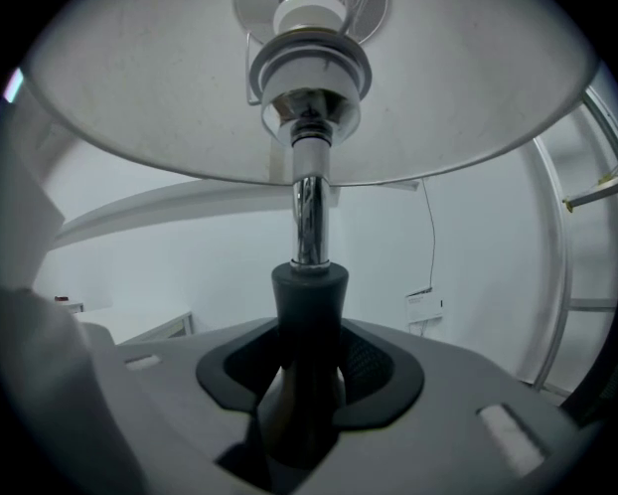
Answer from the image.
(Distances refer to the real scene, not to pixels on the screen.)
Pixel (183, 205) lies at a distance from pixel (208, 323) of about 70.3 centimetres.
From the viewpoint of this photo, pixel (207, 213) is 75.6 centimetres away.
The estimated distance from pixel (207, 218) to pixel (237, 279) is 39.4 centimetres.
